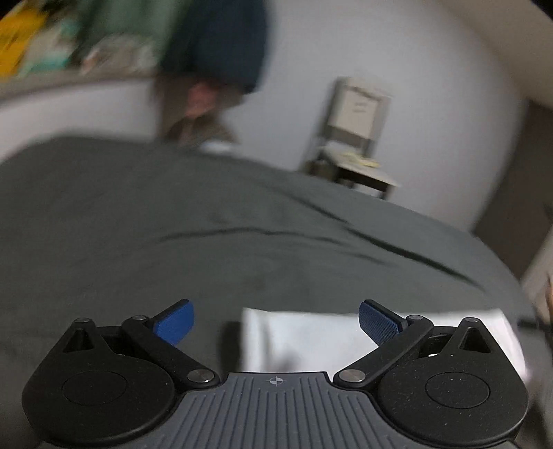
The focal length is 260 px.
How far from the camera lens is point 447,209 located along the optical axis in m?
1.99

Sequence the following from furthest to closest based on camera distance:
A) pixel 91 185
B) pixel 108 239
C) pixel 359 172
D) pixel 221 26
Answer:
pixel 359 172
pixel 221 26
pixel 91 185
pixel 108 239

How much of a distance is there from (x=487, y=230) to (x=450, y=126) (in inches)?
45.77

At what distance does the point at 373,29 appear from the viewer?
3.955 feet

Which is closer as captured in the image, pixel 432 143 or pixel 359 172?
pixel 359 172

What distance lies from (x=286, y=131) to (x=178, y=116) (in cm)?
69.2

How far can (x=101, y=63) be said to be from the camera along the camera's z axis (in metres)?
0.72

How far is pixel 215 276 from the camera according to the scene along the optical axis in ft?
0.81

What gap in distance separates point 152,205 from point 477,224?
9.586ft

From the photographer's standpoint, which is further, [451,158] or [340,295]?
[451,158]

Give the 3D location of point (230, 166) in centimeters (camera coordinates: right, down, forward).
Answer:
(-8.4, -14.6, 49.1)

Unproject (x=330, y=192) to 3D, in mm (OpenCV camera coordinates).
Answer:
(127, -107, 555)

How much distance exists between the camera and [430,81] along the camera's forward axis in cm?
140.3

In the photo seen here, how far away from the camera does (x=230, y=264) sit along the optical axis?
0.891 ft

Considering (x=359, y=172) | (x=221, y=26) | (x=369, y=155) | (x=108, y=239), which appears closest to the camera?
(x=108, y=239)

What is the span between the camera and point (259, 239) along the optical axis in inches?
13.06

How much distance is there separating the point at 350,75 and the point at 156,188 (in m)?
1.61

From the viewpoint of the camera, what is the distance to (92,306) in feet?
0.53

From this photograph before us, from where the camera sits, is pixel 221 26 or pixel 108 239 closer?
pixel 108 239

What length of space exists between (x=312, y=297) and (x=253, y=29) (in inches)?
49.93

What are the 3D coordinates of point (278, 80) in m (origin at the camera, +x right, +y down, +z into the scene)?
(0.030, -1.001, 1.394)

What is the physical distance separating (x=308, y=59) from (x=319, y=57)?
2.97 inches

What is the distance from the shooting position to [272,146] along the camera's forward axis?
163.1cm
